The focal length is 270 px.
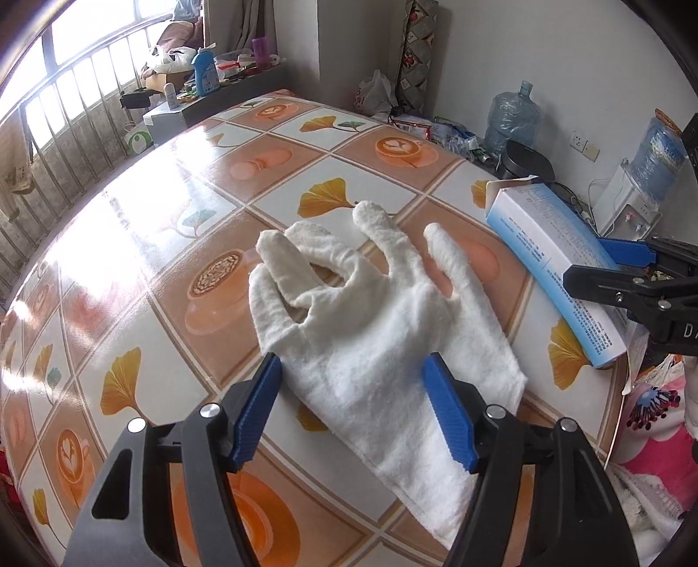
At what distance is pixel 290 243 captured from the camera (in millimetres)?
147

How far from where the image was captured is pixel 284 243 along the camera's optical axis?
145 millimetres

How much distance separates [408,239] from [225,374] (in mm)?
135

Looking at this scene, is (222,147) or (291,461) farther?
(222,147)

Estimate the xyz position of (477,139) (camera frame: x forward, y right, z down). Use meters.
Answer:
(1.044, 0.631, -0.759)

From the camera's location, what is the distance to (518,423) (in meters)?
0.062

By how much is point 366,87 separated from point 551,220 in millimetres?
1347

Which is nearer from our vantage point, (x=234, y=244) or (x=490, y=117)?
(x=234, y=244)

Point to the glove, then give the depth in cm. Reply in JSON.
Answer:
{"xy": [375, 332], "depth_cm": 12.9}

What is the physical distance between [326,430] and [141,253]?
19.2cm

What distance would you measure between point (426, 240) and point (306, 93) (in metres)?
1.268

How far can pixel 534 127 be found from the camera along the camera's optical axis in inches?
32.21

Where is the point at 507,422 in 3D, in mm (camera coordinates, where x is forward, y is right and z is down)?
(63, 47, 38)

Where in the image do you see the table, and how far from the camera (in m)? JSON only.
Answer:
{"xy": [183, 227], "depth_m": 0.179}

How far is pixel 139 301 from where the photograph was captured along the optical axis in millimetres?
144

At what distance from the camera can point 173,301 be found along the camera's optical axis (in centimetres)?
14.4

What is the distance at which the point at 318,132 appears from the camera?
24.8 cm

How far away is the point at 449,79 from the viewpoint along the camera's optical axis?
103.6 centimetres
